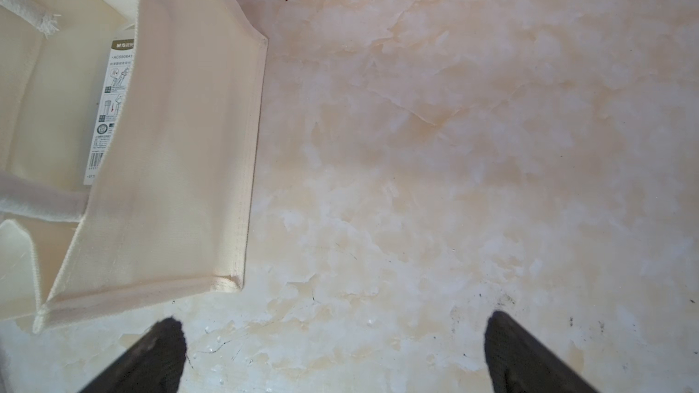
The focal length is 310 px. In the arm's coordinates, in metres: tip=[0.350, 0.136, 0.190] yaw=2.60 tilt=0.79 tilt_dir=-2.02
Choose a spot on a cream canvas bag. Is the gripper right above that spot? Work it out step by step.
Cream canvas bag: pixel (27, 242)
Where the gripper would land: (356, 294)
Gap right in the image ≈ -0.168 m
Gap up in the image ≈ 0.029 m
Image right, in the arm's axes = (cos(yaw), sin(yaw)) = (cos(2.60), sin(2.60)) = (-0.857, 0.516)
Image up, in the arm's axes = (-sin(yaw), cos(yaw)) = (-0.516, -0.857)
Move = gap right × image right + gap up × image up = -0.168 × (-0.857, 0.516) + 0.029 × (-0.516, -0.857) = (0.129, -0.112) m
New position = tip + move = (0.350, 0.136) + (0.129, -0.112) = (0.479, 0.024) m
Distance to move = √(0.129² + (-0.112)²) = 0.171 m
Lined up (within 0.02 m)? 0.171 ≥ 0.02, so no
